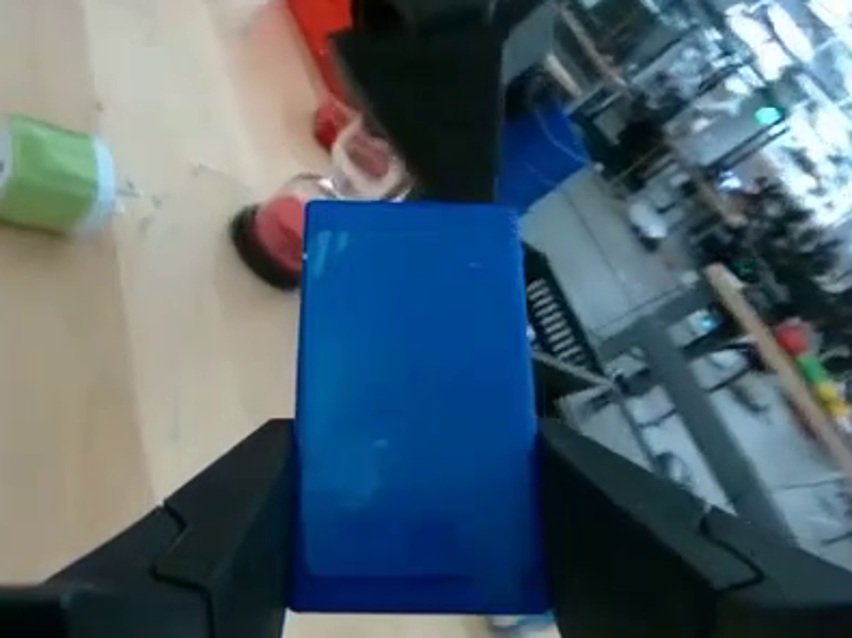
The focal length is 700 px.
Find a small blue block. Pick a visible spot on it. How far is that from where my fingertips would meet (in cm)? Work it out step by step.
Where the fingertips would meet: at (408, 444), depth ≈ 10.9 cm
Small blue block: at (415, 531), depth ≈ 9.3 cm
Ahead = object depth - fingertip depth = 9.3 - 10.9 = -1.6 cm
Right of the fingertips ≈ -0.1 cm
Down from the fingertips ≈ 0.9 cm
Straight-line distance = √(ahead² + right² + down²) = √((-1.6)² + (-0.1)² + 0.9²) = 1.8 cm
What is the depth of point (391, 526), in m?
0.093
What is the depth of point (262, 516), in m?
0.076
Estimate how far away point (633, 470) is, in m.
0.086
